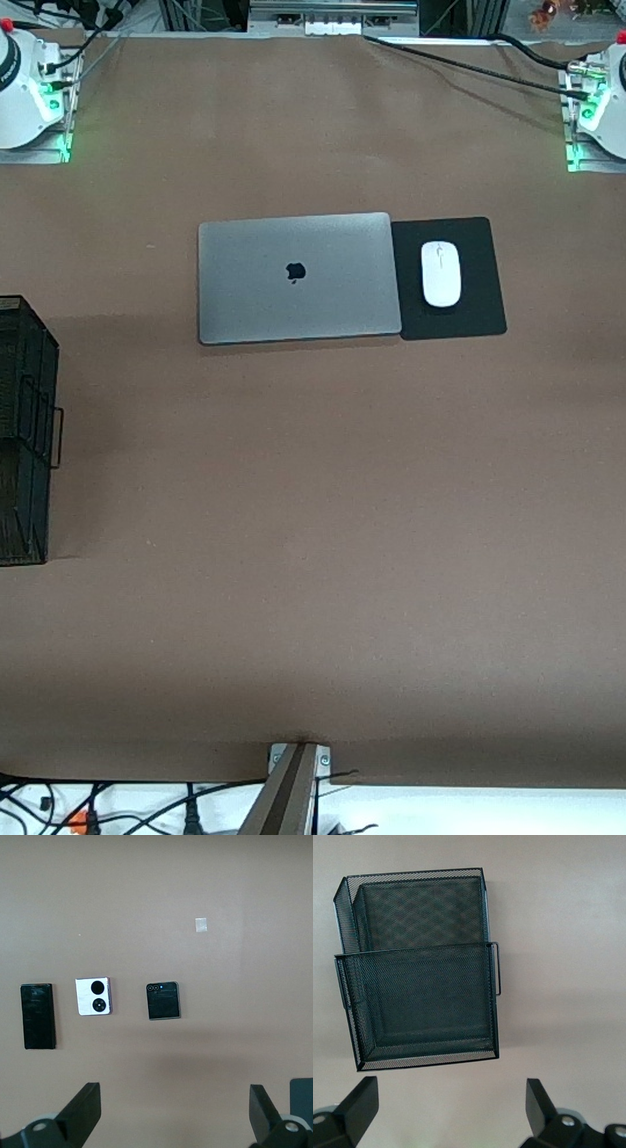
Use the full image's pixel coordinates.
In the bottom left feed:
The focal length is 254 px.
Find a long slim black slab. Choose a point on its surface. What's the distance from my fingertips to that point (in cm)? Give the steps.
Where the fingertips would meet: at (176, 1089), depth ≈ 16.4 cm
Long slim black slab: at (38, 1016), depth ≈ 59.4 cm
Ahead = object depth − fingertip depth = 59.4 − 16.4 = 43.0 cm
Right of the fingertips ≈ -35.3 cm
Down from the fingertips ≈ -1.0 cm
Straight-line distance = √(ahead² + right² + down²) = √(43.0² + (-35.3)² + (-1.0)²) = 55.6 cm
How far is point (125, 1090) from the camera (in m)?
0.61
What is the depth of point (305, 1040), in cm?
57.2
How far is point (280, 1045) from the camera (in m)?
0.58
